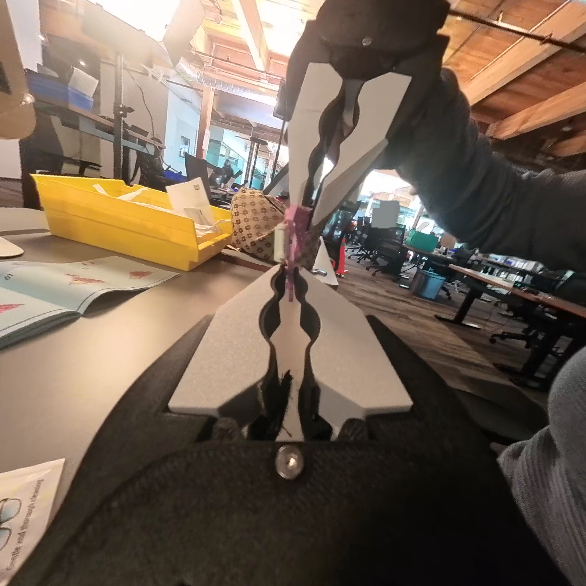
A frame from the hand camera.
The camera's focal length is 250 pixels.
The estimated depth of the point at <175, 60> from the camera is 0.776 m.
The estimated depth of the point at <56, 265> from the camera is 0.340 m.
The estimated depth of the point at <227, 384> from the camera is 0.070 m.
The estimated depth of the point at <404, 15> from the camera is 0.145 m.
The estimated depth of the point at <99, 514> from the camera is 0.044 m.
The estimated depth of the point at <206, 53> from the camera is 4.921 m.
